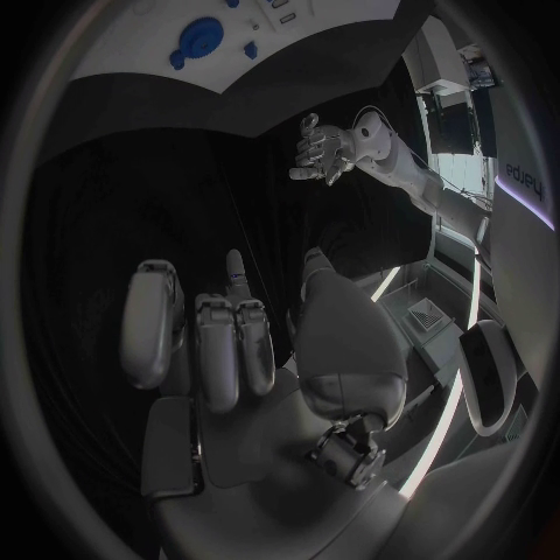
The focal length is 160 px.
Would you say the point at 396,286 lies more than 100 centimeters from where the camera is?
Yes

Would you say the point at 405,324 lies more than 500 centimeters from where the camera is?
No

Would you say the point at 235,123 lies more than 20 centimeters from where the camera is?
Yes

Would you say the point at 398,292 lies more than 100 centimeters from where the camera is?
Yes

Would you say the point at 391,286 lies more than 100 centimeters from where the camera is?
Yes

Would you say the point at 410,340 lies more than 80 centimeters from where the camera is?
Yes

